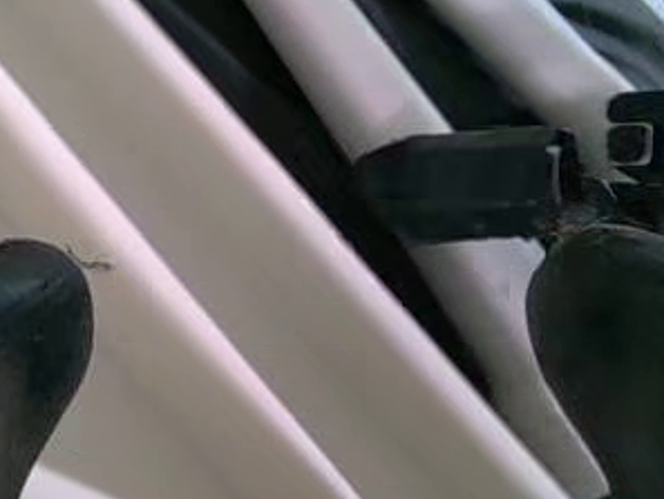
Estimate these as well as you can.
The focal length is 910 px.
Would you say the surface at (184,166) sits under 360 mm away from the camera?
yes
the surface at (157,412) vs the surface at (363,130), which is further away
the surface at (363,130)
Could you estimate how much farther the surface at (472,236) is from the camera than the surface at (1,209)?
40 mm
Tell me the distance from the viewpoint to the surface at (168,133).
243 mm
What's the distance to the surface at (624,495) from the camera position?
89 mm
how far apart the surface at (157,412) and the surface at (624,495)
145 mm
